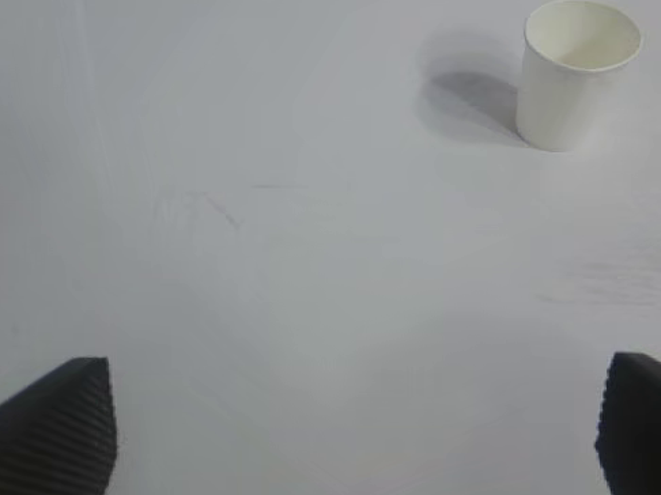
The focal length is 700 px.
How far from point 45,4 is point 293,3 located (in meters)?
0.21

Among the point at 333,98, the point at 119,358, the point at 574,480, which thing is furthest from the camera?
the point at 333,98

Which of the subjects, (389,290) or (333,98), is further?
(333,98)

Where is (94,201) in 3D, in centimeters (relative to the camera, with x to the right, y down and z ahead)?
(-15.7, -3.1, 47.8)

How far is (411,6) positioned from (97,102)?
0.887ft

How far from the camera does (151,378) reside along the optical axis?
40.1cm

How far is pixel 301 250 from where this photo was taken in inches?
17.72

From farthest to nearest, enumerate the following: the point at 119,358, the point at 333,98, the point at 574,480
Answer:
the point at 333,98 → the point at 119,358 → the point at 574,480

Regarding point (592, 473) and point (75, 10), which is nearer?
point (592, 473)

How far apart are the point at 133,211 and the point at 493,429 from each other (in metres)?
0.27

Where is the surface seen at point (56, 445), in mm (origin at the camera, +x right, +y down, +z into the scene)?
(-39, 28, 104)

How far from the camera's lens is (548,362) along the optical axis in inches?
15.66

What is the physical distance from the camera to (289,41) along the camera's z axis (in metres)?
0.57

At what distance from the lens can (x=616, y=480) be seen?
0.383 feet

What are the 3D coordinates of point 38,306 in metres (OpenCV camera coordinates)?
(-0.174, 0.035, 0.431)

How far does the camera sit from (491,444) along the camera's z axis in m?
0.37

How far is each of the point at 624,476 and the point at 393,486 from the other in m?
0.26

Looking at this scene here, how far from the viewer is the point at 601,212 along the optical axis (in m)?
0.46

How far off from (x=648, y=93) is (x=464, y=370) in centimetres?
28.5

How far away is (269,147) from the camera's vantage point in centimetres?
50.4

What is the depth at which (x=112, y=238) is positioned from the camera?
18.09 inches

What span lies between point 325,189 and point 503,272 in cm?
13.3

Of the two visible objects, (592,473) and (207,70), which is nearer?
(592,473)
